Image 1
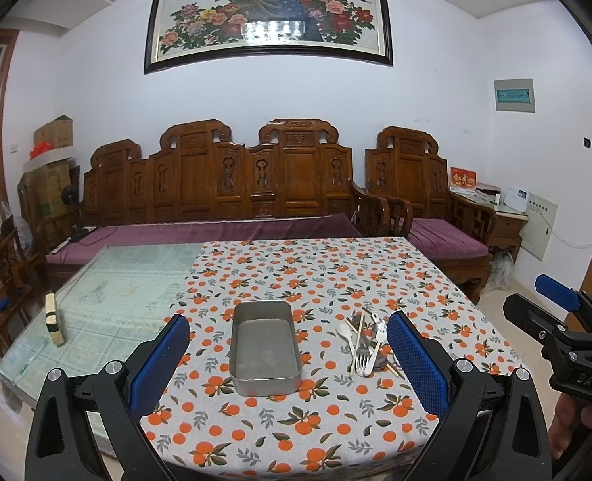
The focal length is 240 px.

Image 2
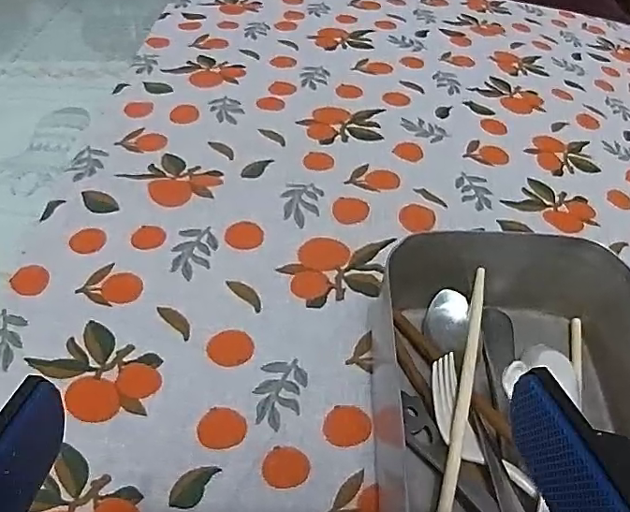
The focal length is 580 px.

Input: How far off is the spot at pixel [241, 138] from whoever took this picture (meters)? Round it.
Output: around 0.4 meters
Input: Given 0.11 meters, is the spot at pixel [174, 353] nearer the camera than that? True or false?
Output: false
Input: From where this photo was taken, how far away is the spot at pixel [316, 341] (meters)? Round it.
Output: around 0.3 meters
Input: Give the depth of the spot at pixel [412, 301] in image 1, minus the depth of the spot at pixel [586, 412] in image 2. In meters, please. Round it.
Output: 0.3 meters
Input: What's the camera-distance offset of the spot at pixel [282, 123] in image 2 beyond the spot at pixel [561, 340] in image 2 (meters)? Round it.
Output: around 0.1 meters
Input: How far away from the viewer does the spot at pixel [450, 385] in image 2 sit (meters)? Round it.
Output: around 0.2 meters
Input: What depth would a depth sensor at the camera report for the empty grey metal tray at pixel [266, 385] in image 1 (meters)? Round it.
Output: around 0.3 meters
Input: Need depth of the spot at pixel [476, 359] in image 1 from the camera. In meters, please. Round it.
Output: around 0.4 meters
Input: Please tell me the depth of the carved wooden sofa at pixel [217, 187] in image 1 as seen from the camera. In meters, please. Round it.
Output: around 1.5 meters
